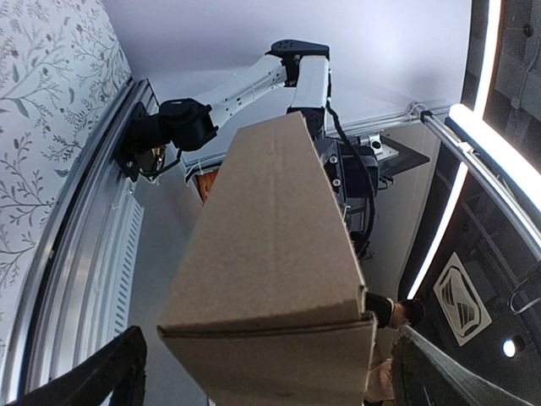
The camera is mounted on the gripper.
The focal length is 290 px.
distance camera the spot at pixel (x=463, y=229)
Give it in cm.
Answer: 304 cm.
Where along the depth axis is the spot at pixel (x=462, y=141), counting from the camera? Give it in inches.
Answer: 26 in or so.
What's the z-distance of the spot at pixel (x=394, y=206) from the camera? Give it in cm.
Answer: Close to 326 cm.
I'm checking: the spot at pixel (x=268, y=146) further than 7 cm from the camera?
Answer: yes
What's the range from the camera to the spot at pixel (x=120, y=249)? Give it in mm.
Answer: 370 mm or so.
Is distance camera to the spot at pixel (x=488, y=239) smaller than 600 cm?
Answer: yes
